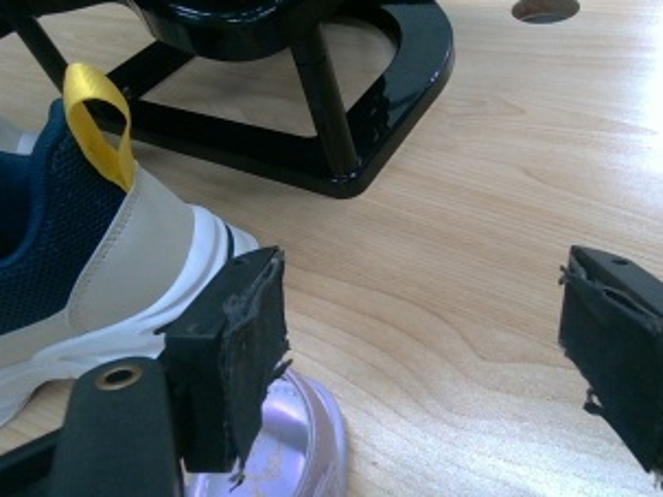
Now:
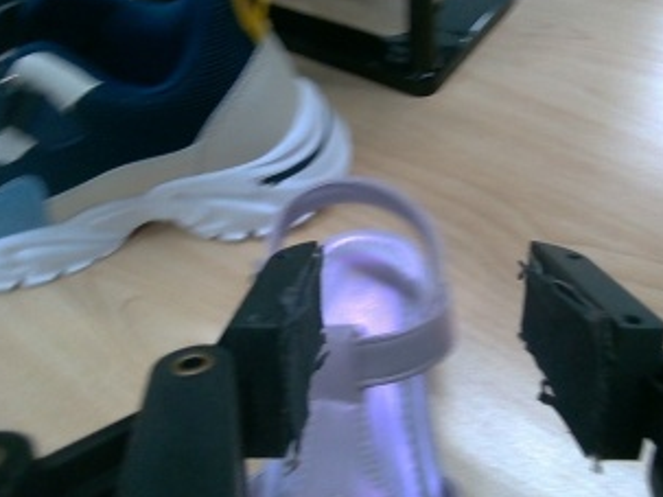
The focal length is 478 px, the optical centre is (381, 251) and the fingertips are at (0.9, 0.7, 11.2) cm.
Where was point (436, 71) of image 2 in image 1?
[358, 170]
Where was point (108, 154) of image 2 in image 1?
out of view
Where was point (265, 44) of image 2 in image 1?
[137, 188]
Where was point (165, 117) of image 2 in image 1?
[24, 286]
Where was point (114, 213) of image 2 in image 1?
[1, 382]
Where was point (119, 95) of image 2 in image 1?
out of view
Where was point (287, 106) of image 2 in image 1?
[174, 247]
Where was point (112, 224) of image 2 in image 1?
[3, 392]
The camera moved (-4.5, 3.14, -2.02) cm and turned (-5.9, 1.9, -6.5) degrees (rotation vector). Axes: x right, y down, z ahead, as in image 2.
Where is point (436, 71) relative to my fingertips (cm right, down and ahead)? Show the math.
Same point in image 1: (358, 170)
Lens distortion: small
Without the rotation = (358, 170) rotated by (5.9, -1.9, 6.5) degrees = (354, 115)
Parallax in x = 354 - 436 = -82 px
Pixels from centre = 354 - 381 = -27 px
Depth = (focal length * move right - pixels from centre * move ahead) / parallax = (478 * (-4.5) - (-27) * (-2.02)) / (-82) = (-2151 - 54.54) / (-82) = -2205.54 / (-82) = 26.9 cm
Right of the camera = (x - centre x) * depth / focal length = (436 - 381) * 26.9 / 478 = 3.1 cm
Down from the camera = (y - centre y) * depth / focal length = (71 - 251) * 26.9 / 478 = -10.1 cm
From the fingertips = (right, down, depth) - fingertips = (3.1, -10.1, 26.9) - (0.9, 0.7, 11.2) = (2.2, -10.8, 15.7) cm
If I closed now, would that point be between the fingertips? no
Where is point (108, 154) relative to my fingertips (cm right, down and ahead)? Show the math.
Same point in image 1: out of view, so can't triangulate
Depth: about 17.9 cm
Right of the camera = (x - centre x) * depth / focal length = (108 - 381) * 17.9 / 478 = -10.2 cm
Down from the camera = (y - centre y) * depth / focal length = (154 - 251) * 17.9 / 478 = -3.6 cm
From the fingertips = (right, down, depth) - fingertips = (-10.2, -3.6, 17.9) - (0.9, 0.7, 11.2) = (-11.1, -4.3, 6.7) cm
If I closed now, would that point be between the fingertips? no
